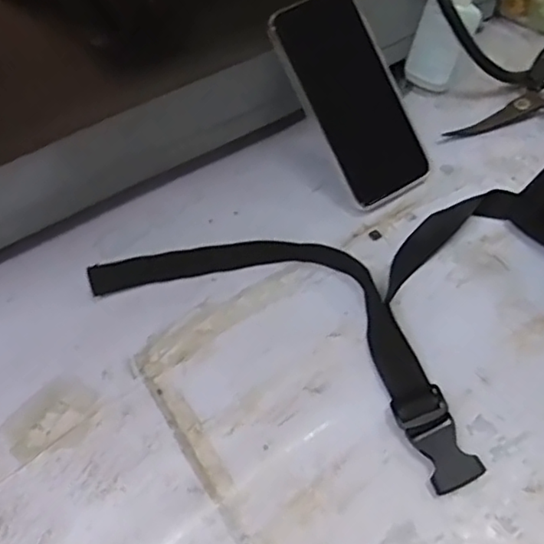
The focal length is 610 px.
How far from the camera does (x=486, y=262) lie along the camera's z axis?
0.451 metres

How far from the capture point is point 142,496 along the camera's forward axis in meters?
0.366

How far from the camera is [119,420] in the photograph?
396 millimetres

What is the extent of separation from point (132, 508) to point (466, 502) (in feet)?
0.626

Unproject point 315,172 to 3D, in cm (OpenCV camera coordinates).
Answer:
(3.6, -8.3, 50.8)

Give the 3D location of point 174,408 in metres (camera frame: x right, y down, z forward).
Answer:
(-0.063, 0.087, 0.397)

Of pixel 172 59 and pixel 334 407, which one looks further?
pixel 172 59

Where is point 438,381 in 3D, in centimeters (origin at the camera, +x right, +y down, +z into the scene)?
(10.7, 7.0, 40.0)

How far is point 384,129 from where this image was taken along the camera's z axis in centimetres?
48.7

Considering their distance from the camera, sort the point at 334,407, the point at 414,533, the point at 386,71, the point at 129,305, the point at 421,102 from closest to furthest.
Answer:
1. the point at 414,533
2. the point at 334,407
3. the point at 129,305
4. the point at 386,71
5. the point at 421,102

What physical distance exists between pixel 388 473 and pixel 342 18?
0.335m

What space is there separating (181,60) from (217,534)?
0.339 metres

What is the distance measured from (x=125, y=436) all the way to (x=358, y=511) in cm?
14.9

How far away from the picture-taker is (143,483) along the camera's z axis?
1.217 feet

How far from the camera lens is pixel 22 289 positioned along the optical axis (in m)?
0.455

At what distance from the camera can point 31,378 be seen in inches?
16.35

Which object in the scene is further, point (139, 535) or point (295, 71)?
point (295, 71)

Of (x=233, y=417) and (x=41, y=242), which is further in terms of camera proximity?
(x=41, y=242)

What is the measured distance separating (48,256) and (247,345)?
0.567 feet

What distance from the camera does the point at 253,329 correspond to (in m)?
0.431

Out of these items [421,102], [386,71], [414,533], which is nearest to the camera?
[414,533]

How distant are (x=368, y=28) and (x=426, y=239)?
178mm

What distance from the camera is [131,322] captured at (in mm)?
435
